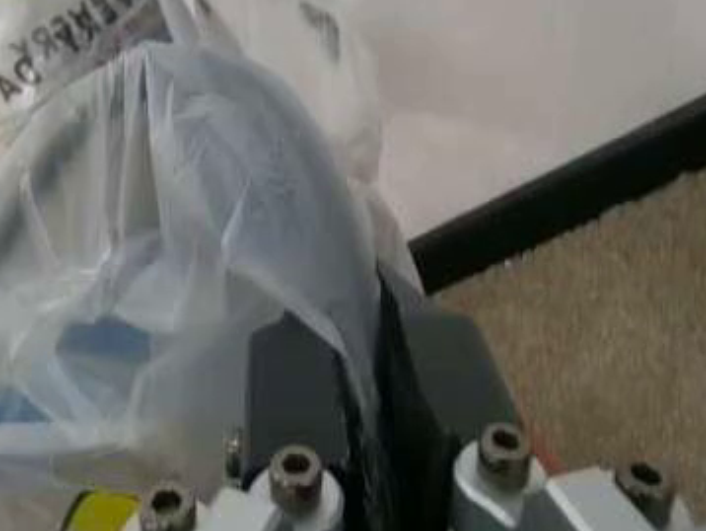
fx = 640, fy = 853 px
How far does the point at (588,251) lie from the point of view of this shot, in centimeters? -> 53.5 centimeters from the camera.
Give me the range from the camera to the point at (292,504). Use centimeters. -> About 8.0 centimeters from the camera.
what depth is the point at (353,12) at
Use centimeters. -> Around 44.4 centimeters.
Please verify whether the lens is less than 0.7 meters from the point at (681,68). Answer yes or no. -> yes
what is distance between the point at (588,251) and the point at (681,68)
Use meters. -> Estimated: 0.117 meters.
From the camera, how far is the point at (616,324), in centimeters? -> Approximately 49.9 centimeters.
